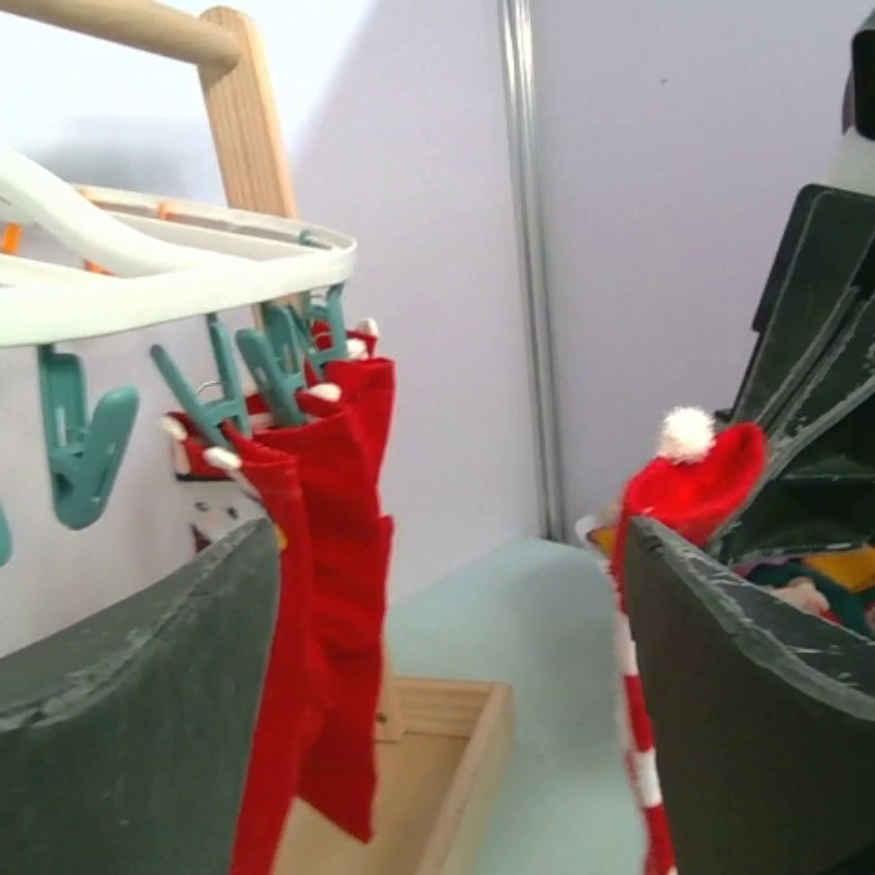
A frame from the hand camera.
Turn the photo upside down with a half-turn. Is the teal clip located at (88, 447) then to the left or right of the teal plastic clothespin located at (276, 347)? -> right
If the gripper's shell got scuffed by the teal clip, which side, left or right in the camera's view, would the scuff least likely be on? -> right
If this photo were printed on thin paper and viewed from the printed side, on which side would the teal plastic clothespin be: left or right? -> left
